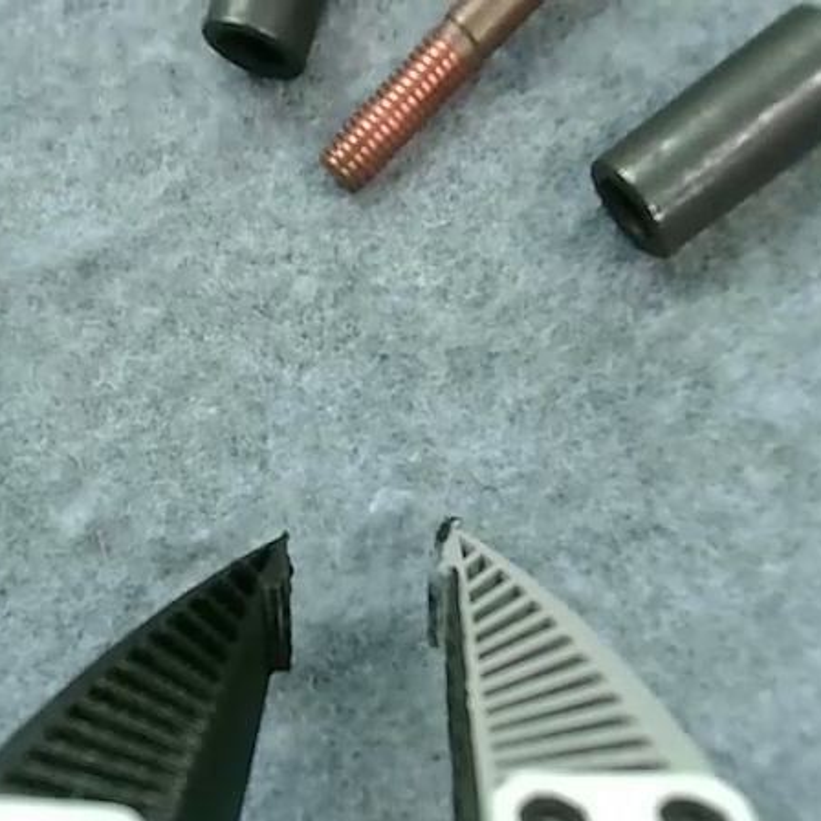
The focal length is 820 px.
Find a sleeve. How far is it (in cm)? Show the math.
Location: (732, 127)
Edge pixels: (699, 80), (774, 177)
Size in pixels = √((774 − 699)² + (177 − 80)²) = 123 px
Real size ≈ 1.7 cm
Distance = focal length × real size ÷ size in pixels = 820 × 1.7 ÷ 123 = 11.3 cm
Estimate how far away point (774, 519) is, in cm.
12.3
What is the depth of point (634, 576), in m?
0.13
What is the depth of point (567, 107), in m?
0.13
